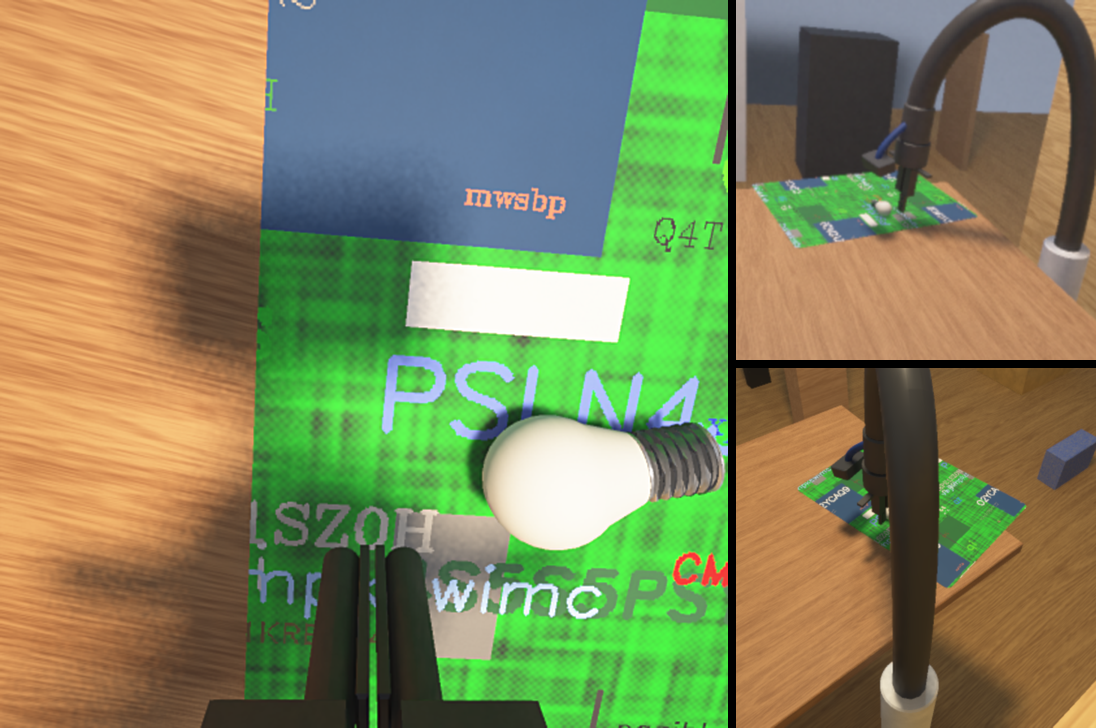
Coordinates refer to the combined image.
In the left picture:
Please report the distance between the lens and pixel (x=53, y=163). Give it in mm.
119

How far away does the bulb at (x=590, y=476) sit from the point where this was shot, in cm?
10.9

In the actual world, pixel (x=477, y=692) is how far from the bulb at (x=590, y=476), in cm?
8.7

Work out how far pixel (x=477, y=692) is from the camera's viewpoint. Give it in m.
0.155

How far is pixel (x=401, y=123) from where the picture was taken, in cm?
11.9

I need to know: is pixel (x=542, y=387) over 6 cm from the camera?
Yes

